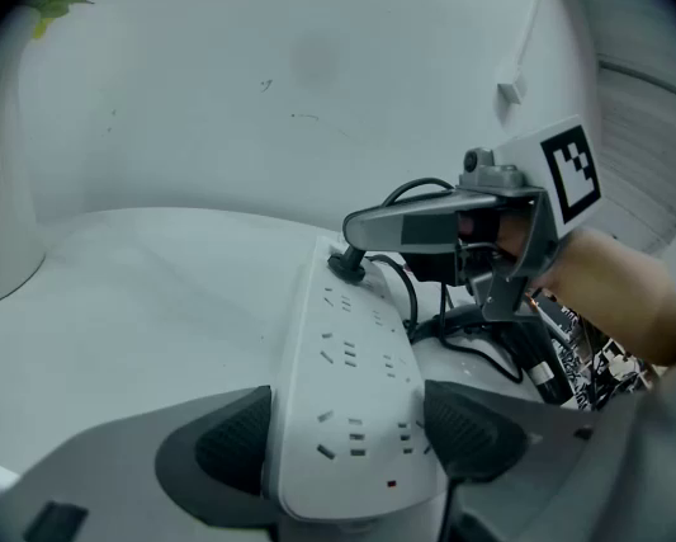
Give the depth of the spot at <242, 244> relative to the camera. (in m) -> roughly 0.231m
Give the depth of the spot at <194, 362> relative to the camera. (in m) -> roughly 0.099m
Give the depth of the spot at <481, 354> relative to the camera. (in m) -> roughly 0.197m
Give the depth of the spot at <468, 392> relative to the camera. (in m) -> roughly 0.056m
